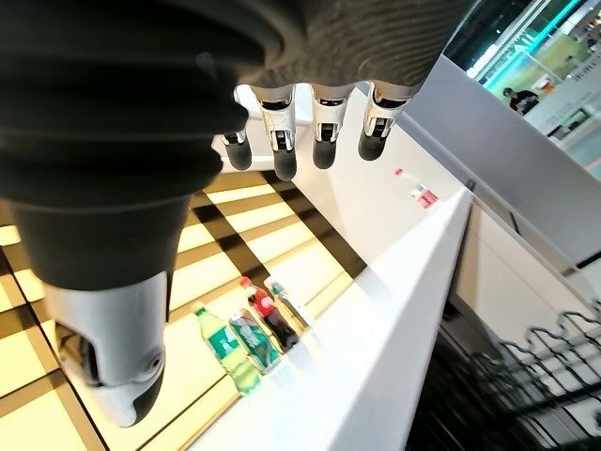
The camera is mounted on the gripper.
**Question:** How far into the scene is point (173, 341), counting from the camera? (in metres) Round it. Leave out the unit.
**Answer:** 0.74

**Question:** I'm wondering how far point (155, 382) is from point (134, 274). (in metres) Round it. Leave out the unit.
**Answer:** 0.04

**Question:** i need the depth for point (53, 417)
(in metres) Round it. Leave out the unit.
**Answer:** 0.57

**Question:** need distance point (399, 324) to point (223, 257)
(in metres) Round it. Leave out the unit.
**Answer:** 0.81

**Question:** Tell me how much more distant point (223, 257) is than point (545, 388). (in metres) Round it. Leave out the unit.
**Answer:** 0.64

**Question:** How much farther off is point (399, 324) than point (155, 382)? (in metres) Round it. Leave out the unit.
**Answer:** 0.17

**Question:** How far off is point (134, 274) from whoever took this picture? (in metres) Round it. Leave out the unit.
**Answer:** 0.06

